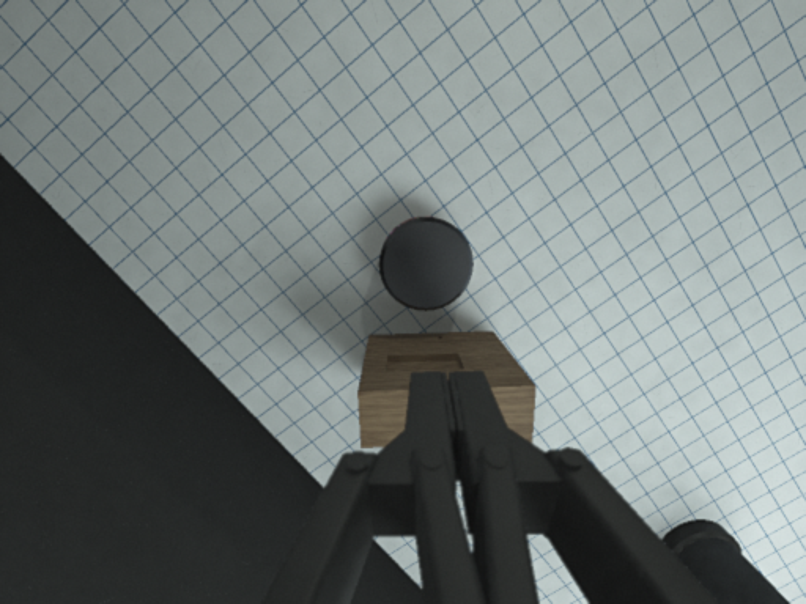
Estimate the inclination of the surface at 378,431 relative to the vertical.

90°

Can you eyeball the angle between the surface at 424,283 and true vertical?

90°

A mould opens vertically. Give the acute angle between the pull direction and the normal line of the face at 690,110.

0°

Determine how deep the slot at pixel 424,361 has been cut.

0.7 cm

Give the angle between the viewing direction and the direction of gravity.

14°

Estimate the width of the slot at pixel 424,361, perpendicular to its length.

3.2 cm

